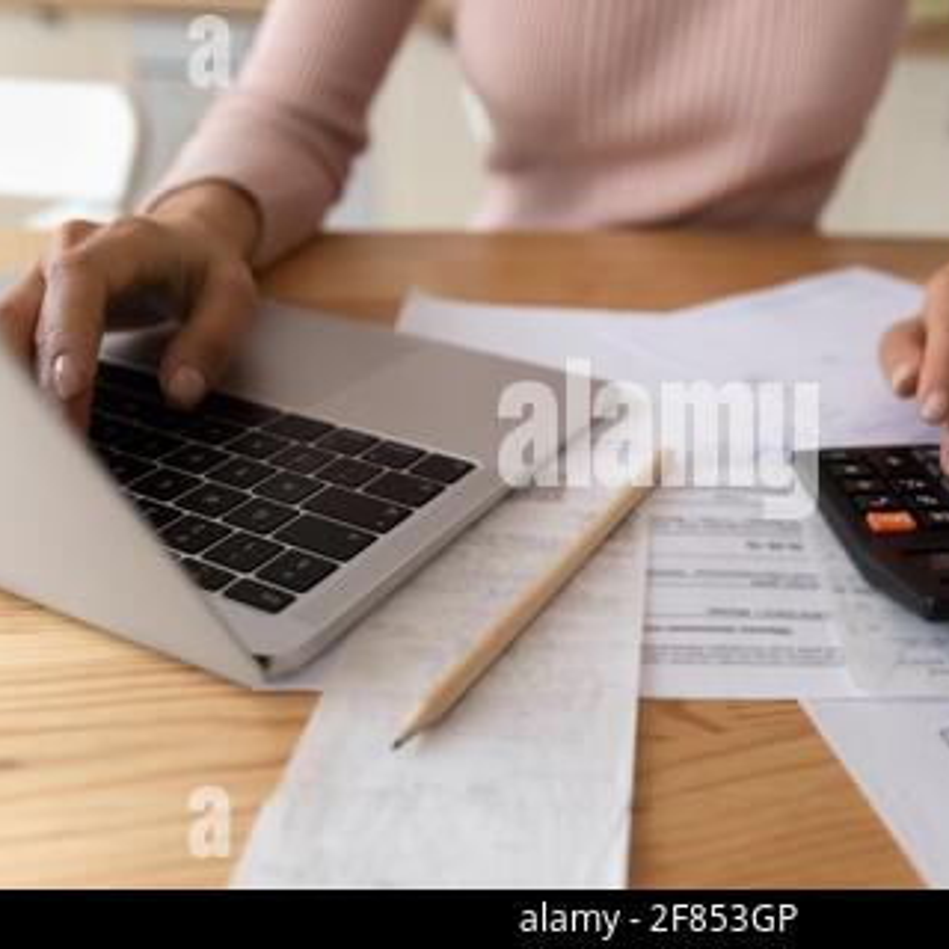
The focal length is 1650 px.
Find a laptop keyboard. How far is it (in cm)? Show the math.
Position in the image: (256, 487)
Opposite edges: (90, 440), (404, 520)
Size in pixels = sqrt((404 - 90)^2 + (520 - 440)^2) = 324 px
Actual size: about 12.5 cm
Depth = focal length * actual size / size in pixels = 1650 * 12.5 / 324 = 63.7 cm
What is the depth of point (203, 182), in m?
0.873
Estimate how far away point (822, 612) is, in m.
0.614
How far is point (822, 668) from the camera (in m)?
0.587
